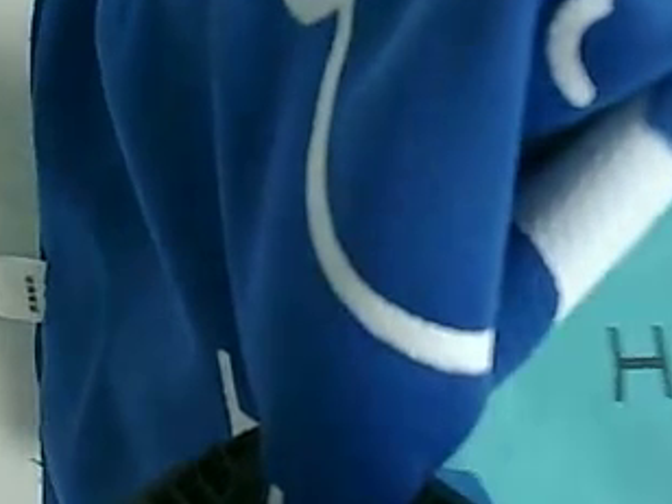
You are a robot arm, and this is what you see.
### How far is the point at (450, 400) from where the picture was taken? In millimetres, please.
103 mm

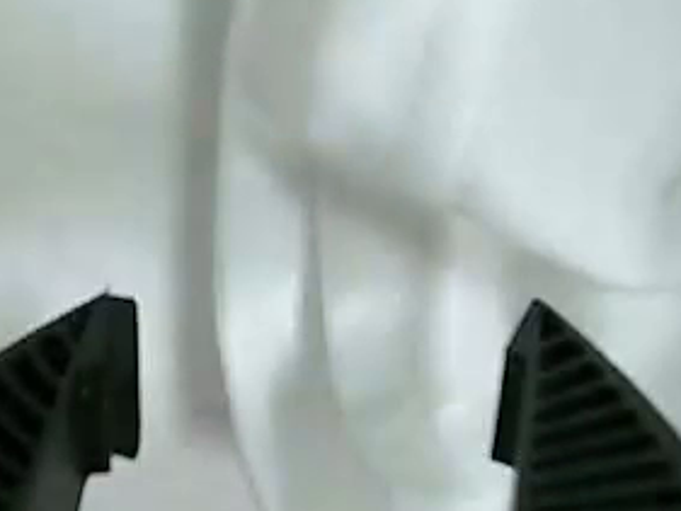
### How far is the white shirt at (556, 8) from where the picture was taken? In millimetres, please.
137 mm

